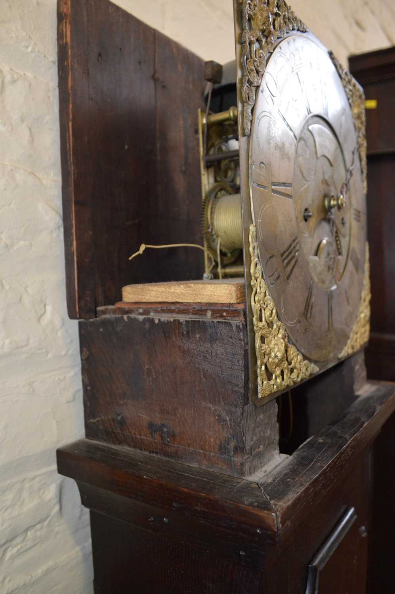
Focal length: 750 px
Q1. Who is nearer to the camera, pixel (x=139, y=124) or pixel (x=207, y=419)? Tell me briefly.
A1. The closer one is pixel (x=207, y=419).

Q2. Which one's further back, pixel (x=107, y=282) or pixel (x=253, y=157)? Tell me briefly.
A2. Pixel (x=107, y=282), I'd say.

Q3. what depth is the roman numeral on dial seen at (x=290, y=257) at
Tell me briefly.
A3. 625 millimeters, roughly.

